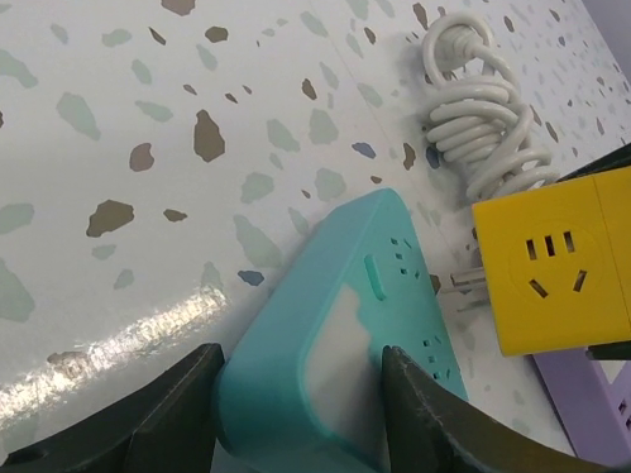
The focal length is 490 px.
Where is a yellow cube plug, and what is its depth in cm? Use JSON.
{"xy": [577, 257], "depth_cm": 17.1}
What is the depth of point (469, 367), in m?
0.256
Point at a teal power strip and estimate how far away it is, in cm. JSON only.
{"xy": [299, 390], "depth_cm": 11.4}
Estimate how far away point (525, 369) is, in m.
0.283
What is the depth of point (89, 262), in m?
0.162
